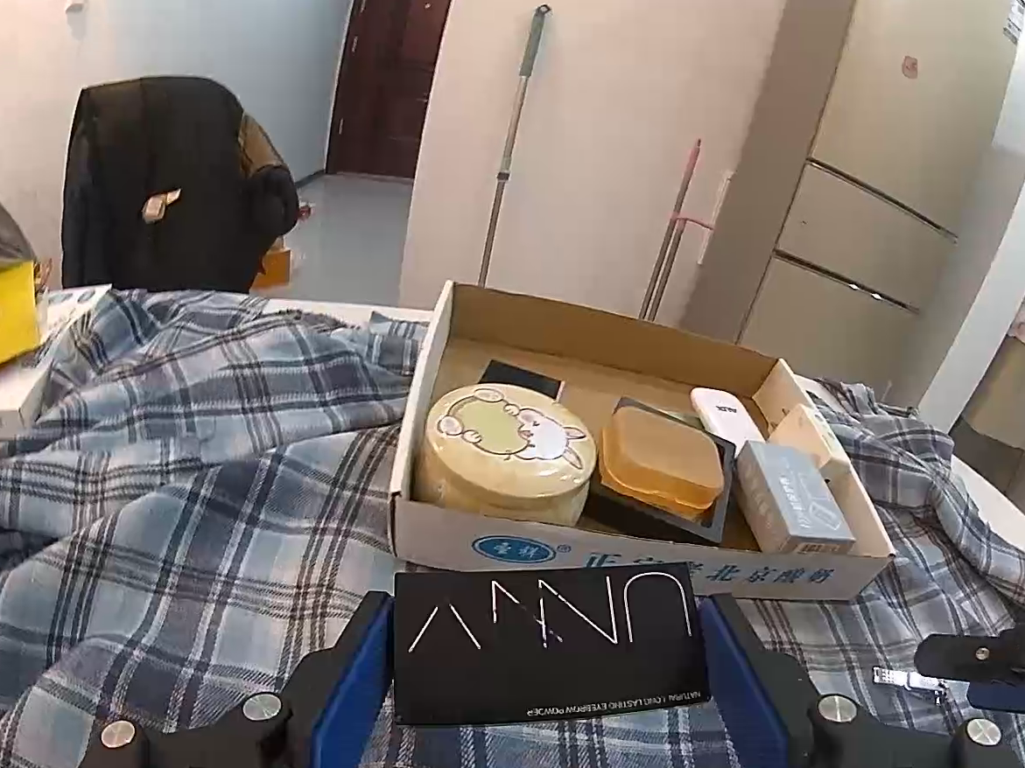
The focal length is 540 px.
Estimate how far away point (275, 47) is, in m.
2.115
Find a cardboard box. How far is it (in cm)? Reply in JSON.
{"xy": [605, 356], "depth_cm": 35.5}
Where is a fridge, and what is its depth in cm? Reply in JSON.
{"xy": [878, 111], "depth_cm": 88.0}
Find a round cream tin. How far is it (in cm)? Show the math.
Position in the image: (503, 450)
Opposite edges: (424, 435), (593, 469)
Span in pixels = √((593 − 424)² + (469 − 435)²) = 172 px
Physical span ≈ 6.6 cm
Distance from the camera = focal length × physical span ÷ span in pixels = 540 × 6.6 ÷ 172 = 20.7 cm
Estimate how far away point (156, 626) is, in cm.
15.3
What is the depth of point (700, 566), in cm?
21.3
